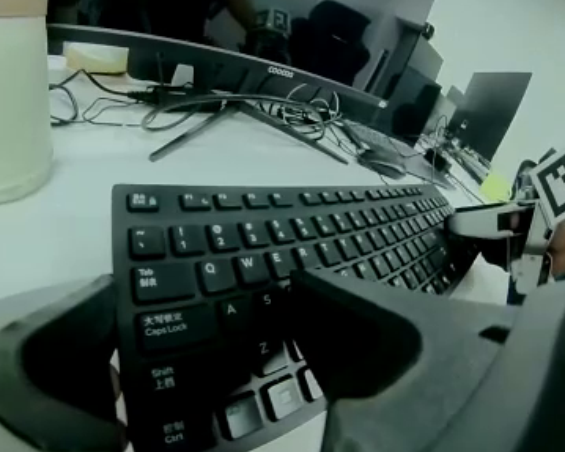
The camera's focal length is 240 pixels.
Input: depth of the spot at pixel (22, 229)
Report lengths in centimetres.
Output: It's about 9.7 centimetres away.
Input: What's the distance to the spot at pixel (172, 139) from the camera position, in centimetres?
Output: Maybe 24.6 centimetres.
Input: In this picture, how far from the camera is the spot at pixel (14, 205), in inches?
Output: Looks like 3.9 inches.
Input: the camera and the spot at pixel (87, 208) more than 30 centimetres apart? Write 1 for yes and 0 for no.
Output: 0
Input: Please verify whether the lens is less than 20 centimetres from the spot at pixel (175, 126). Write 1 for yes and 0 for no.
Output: 0
